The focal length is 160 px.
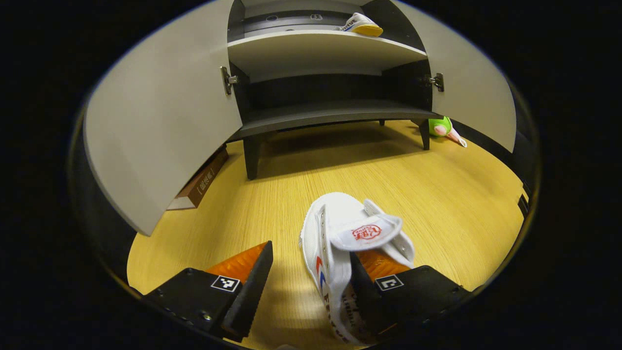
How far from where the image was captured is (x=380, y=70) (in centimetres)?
39.8

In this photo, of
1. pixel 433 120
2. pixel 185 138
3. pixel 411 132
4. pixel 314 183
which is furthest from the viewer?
pixel 411 132

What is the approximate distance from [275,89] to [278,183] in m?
0.351

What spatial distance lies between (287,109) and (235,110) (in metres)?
0.165

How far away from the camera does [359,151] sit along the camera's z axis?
36.5 centimetres

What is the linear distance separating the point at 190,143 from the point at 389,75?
1.918 feet

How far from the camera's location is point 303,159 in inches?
14.44

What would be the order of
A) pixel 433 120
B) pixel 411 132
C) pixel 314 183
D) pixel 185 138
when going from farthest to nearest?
pixel 411 132, pixel 433 120, pixel 314 183, pixel 185 138

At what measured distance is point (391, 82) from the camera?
389 mm

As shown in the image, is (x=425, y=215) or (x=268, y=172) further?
(x=268, y=172)

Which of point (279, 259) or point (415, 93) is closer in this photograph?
point (279, 259)

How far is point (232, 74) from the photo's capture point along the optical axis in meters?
0.201

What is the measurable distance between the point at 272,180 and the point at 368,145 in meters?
0.258

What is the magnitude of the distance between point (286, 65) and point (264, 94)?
0.132m

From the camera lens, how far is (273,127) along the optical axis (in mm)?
250

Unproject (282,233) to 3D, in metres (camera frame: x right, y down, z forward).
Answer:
(-0.039, 0.090, 0.197)

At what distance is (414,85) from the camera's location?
0.290 metres

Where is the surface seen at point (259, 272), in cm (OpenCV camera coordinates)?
(-3.9, 8.3, 9.2)

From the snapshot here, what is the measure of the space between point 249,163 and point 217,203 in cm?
11.6

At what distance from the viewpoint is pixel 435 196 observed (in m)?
0.199

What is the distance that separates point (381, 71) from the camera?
1.346 feet

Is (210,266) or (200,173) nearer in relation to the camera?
(210,266)

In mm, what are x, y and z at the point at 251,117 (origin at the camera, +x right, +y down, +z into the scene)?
(-145, -160, 340)
